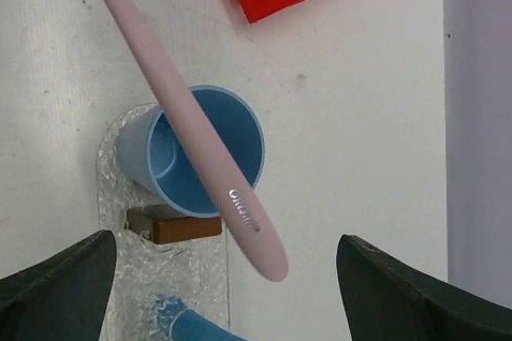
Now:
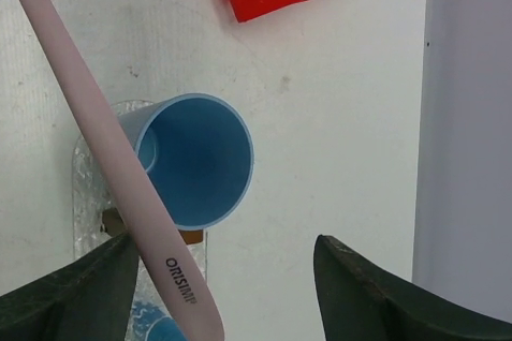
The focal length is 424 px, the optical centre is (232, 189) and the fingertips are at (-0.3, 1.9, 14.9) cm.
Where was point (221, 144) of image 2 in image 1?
[233, 137]
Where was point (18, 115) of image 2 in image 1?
[45, 121]
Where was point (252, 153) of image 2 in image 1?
[263, 144]
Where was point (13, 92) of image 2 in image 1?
[39, 100]
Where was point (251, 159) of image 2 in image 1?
[262, 150]
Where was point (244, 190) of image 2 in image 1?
[256, 181]
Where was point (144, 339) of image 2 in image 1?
[168, 331]
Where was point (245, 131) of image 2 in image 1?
[255, 122]
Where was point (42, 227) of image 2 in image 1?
[70, 227]
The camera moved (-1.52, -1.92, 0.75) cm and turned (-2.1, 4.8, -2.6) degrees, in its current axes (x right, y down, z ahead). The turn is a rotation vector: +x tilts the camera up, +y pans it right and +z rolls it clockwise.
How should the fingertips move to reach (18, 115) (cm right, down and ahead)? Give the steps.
Same point in image 1: (45, 121)
Lens distortion: small
Corrected for the turn = (45, 121) rotated by (2.1, -4.8, 2.6) degrees = (3, 92)
Disparity in y = 92 - 115 = -23 px
Pixels from centre = 92 - 189 = -97 px
Depth = (focal length · move down - pixels from centre · move ahead) / disparity = (424 · (-1.92) - (-97) · 0.75) / (-23) = (-814.08 - (-72.75)) / (-23) = -741.33 / (-23) = 32.2 cm
Right of the camera ≈ -16.4 cm
Down from the camera ≈ -5.7 cm
Offset = (right, down, depth) - fingertips = (-16.4, -5.7, 32.2) - (-0.3, 1.9, 14.9) = (-16.1, -7.6, 17.3) cm
Would closing now pinch that exact spot? no
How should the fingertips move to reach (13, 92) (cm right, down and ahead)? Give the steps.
Same point in image 1: (39, 100)
Lens distortion: small
Corrected for the turn = (39, 100) rotated by (2.1, -4.8, 2.6) degrees = (-3, 69)
Disparity in y = 69 - 92 = -23 px
Pixels from centre = 69 - 189 = -120 px
Depth = (focal length · move down - pixels from centre · move ahead) / disparity = (424 · (-1.92) - (-120) · 0.75) / (-23) = (-814.08 - (-90)) / (-23) = -724.08 / (-23) = 31.5 cm
Right of the camera ≈ -16.5 cm
Down from the camera ≈ -7.3 cm
Offset = (right, down, depth) - fingertips = (-16.5, -7.3, 31.5) - (-0.3, 1.9, 14.9) = (-16.2, -9.2, 16.6) cm
Would closing now pinch that exact spot? no
